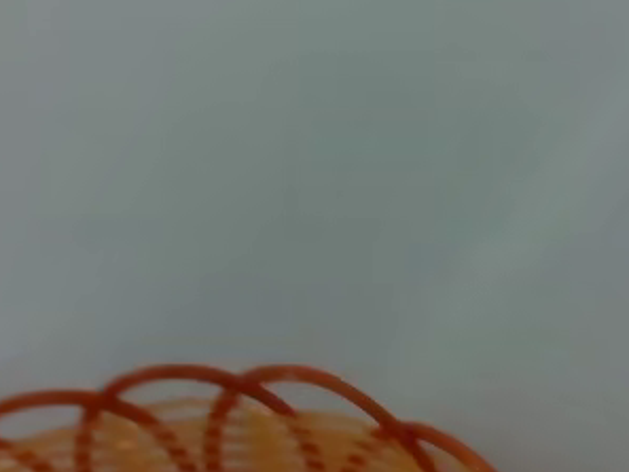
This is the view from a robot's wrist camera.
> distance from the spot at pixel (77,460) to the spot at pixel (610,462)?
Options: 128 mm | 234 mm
128 mm
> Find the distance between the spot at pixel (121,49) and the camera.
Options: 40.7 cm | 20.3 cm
40.7 cm
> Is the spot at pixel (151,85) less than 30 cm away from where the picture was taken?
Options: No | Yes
No
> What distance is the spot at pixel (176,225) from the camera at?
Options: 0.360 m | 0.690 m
0.360 m
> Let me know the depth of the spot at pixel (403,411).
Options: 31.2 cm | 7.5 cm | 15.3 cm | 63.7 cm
31.2 cm
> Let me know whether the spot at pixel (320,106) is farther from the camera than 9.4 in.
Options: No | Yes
Yes
